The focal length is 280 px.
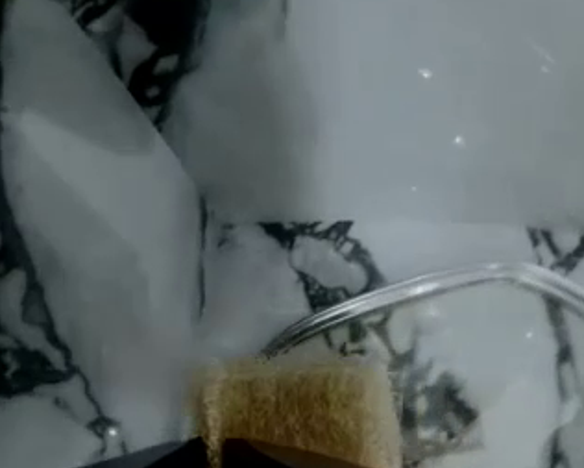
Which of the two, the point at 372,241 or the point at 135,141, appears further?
the point at 372,241

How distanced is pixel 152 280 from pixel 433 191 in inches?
5.65

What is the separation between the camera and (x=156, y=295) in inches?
4.34

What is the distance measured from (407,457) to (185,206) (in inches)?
6.40

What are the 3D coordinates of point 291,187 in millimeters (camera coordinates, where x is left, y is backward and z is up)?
(0, -153, 25)

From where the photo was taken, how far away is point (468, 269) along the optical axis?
14.5cm

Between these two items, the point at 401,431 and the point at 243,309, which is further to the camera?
the point at 243,309

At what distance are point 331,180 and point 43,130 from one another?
0.124 metres

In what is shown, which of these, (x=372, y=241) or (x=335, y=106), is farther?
(x=372, y=241)

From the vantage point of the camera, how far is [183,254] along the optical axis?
0.447 feet

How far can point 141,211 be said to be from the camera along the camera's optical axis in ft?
0.350

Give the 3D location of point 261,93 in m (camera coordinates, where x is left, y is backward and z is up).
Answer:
(0.010, -0.108, 0.055)

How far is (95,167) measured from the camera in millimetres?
83

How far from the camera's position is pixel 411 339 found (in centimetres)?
12.9

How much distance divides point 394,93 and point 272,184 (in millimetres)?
72

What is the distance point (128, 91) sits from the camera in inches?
4.02

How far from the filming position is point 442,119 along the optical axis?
4.35 inches

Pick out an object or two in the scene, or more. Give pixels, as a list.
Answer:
- tan sponge (302, 407)
